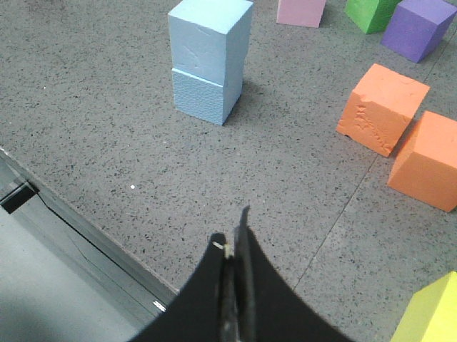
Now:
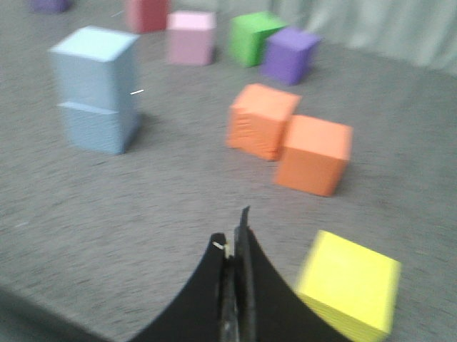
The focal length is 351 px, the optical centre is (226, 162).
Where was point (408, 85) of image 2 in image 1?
out of view
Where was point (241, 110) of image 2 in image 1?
[364, 97]
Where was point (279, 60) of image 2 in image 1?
[407, 32]
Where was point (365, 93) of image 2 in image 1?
out of view
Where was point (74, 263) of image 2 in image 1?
[178, 238]
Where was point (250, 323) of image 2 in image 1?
on the gripper
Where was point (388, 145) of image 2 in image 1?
out of view
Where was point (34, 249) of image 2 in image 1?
[142, 217]
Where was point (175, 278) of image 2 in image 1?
hidden
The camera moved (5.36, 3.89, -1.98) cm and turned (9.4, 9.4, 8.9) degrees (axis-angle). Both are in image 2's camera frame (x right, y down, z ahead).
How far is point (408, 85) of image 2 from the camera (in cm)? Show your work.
Match in image 1: out of view, so can't triangulate
Depth ≈ 59.7 cm
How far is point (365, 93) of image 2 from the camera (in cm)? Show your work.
Match in image 1: out of view, so can't triangulate
Depth ≈ 56.7 cm
